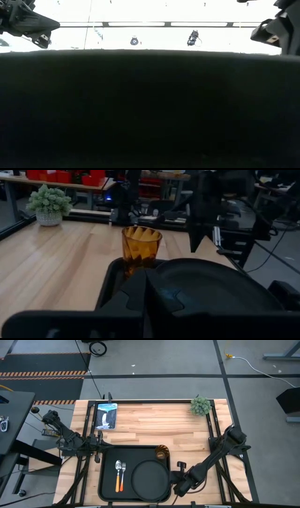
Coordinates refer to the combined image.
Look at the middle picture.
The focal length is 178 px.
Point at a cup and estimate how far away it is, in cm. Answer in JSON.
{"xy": [141, 246], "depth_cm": 38.7}
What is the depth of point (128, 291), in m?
0.074
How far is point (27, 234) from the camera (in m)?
0.633
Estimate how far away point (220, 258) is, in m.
0.602
